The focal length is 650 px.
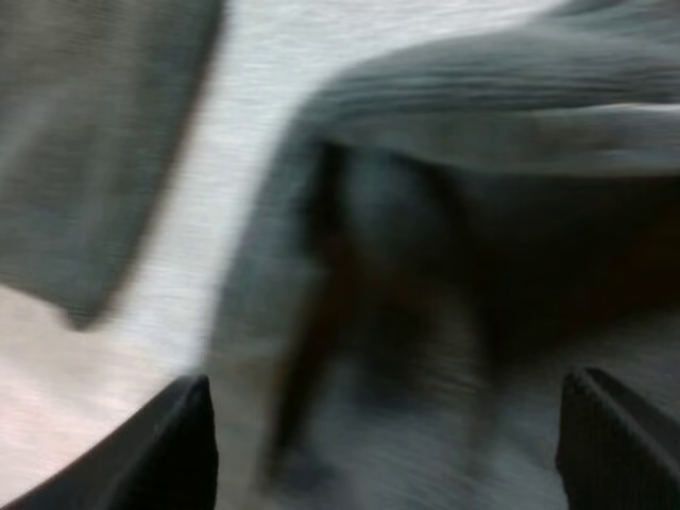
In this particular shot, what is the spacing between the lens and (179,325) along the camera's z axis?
0.878 ft

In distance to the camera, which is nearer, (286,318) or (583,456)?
(583,456)

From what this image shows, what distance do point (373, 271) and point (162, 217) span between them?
100 mm

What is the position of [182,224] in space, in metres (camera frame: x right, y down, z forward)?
(-0.068, -0.016, 0.267)

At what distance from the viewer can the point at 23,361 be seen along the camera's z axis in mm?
305

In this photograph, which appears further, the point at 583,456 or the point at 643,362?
the point at 643,362

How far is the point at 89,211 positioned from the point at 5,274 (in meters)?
0.06

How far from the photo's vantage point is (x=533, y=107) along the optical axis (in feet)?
0.68

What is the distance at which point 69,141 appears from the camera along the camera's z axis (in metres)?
0.29

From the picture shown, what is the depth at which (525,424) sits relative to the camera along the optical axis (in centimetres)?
20.9

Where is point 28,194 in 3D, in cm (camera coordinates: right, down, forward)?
(-14.6, -3.2, 29.9)

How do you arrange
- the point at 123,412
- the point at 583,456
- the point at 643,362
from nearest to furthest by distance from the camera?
the point at 583,456
the point at 643,362
the point at 123,412

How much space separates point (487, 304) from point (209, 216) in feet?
0.38

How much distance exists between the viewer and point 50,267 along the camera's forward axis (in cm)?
29.7

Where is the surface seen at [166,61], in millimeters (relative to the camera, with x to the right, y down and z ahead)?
(-74, -84, 267)

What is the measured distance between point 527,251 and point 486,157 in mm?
32

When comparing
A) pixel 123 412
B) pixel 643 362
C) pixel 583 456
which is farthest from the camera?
pixel 123 412

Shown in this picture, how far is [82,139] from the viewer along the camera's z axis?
28.5 centimetres

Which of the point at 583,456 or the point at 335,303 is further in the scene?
the point at 335,303

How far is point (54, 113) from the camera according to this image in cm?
29.3

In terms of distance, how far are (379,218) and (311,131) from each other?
0.04m

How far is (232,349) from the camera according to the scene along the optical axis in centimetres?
25.8

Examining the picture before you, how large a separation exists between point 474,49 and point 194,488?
169 mm
